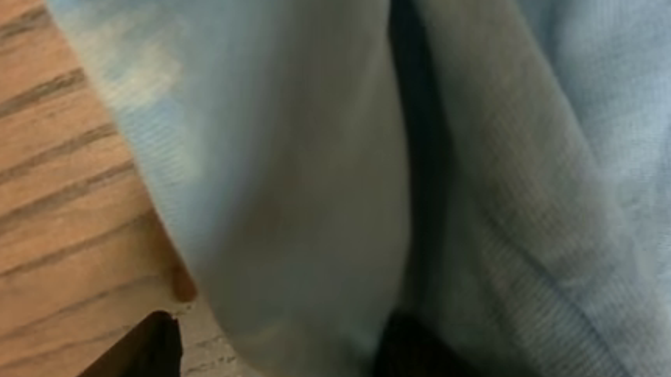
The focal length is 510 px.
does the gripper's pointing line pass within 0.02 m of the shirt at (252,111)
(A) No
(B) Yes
A
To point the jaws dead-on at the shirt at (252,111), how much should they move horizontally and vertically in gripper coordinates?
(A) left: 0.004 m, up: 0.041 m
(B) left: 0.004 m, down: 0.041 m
A
